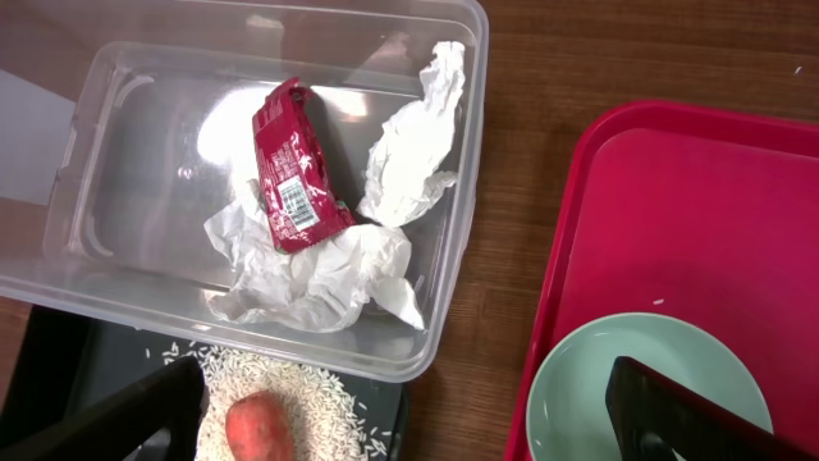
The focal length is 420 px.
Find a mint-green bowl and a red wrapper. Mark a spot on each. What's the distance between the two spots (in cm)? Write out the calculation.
Mint-green bowl: pixel (570, 433), depth ~ 26.0 cm
Red wrapper: pixel (309, 217), depth ~ 26.3 cm
Offset across the image ~ 21.4 cm
Depth offset = 26.3 - 26.0 = 0.3 cm
Straight-line distance = sqrt(offset across the image**2 + depth offset**2) = sqrt(21.4**2 + 0.3**2) = 21.4 cm
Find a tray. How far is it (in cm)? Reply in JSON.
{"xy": [686, 242], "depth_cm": 26.4}
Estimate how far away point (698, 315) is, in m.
0.26
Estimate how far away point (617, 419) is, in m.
0.09
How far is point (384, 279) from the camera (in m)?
0.26
